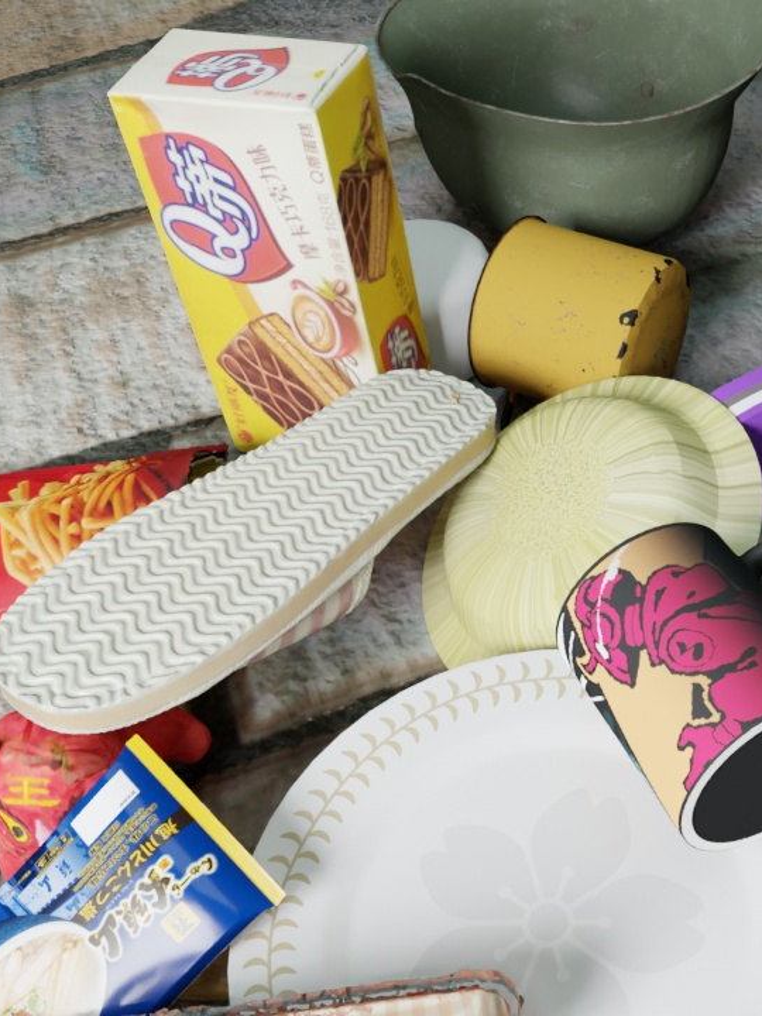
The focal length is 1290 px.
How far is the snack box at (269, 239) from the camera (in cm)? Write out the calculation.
Edge pixels: (173, 29), (312, 415)
True span ≈ 21.3 cm
Apparent span = √((312 - 173)² + (415 - 29)²) = 410 px
Distance = focal length × true span / apparent span = 1290 × 21.3 / 410 = 67.0 cm
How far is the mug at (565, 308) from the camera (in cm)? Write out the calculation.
Edge pixels: (469, 311), (689, 311)
True span ≈ 12.4 cm
Apparent span = 689 - 469 = 220 px
Distance = focal length × true span / apparent span = 1290 × 12.4 / 220 = 72.7 cm
